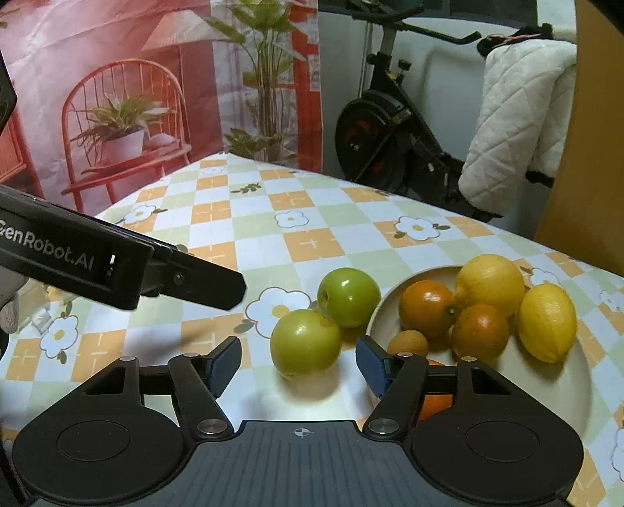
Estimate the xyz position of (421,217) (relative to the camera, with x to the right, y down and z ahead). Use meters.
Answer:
(0.161, -0.074, 0.358)

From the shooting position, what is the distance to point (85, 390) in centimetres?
6.1

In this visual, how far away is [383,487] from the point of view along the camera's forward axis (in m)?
0.039

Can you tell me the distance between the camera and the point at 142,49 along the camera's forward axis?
0.574 metres

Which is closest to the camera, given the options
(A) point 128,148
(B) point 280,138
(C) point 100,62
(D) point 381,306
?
(D) point 381,306

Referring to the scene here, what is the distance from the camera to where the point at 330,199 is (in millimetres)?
396

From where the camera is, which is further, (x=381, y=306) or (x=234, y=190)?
(x=234, y=190)

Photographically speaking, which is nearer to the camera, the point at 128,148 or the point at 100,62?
the point at 100,62

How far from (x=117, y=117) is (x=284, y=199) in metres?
0.706

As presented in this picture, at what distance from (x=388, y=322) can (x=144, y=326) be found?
20.6 cm

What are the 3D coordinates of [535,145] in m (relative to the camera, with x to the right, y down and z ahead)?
(0.542, -0.295, 0.459)

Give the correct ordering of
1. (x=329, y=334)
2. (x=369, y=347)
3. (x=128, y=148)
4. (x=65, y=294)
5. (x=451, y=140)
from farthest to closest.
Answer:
(x=451, y=140), (x=128, y=148), (x=65, y=294), (x=329, y=334), (x=369, y=347)

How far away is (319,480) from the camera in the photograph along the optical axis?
4.3 cm

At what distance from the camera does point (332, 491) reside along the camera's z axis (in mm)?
40

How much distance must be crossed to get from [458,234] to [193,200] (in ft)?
1.227

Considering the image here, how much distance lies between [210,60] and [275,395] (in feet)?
3.133

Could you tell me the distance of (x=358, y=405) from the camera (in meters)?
0.176

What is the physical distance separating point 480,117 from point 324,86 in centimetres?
93.6

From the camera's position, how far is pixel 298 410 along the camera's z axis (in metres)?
0.177

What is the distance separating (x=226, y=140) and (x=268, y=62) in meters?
0.317

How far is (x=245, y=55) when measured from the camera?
74.8 cm

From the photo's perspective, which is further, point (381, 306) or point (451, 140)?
point (451, 140)

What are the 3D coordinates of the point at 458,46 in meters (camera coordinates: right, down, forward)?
(0.664, -0.952, 0.809)
